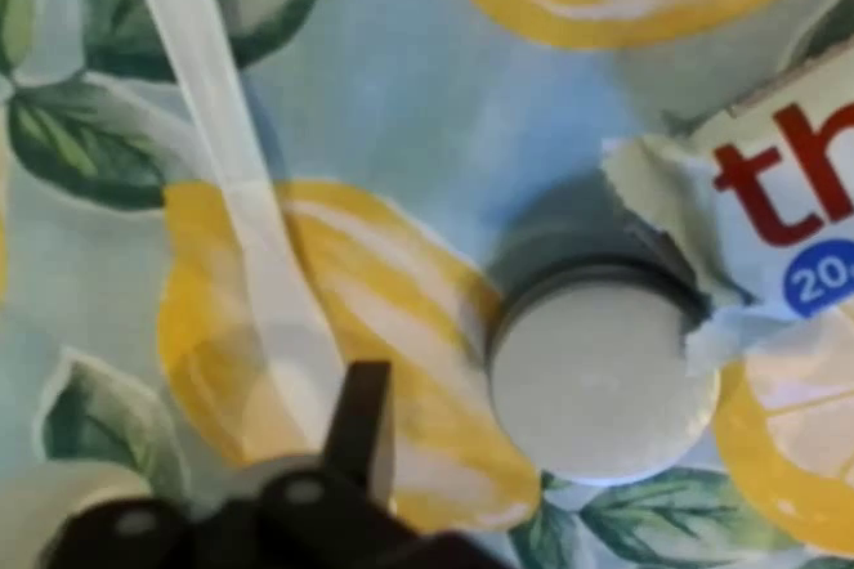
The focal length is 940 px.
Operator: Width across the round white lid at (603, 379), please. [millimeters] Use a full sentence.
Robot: A grasp on the round white lid at (603, 379) requires a jaw opening of about 37 mm.
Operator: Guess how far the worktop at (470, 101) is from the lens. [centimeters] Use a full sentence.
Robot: The camera is separated from the worktop at (470, 101) by 16.5 cm.
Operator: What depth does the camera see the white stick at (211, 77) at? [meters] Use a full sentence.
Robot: The depth of the white stick at (211, 77) is 0.167 m.
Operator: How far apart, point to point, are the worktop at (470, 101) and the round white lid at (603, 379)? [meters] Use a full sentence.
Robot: A string stretched from the worktop at (470, 101) to the round white lid at (603, 379) would measure 0.057 m.
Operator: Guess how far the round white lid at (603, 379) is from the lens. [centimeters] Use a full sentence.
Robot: The round white lid at (603, 379) has a depth from the camera of 17.6 cm.
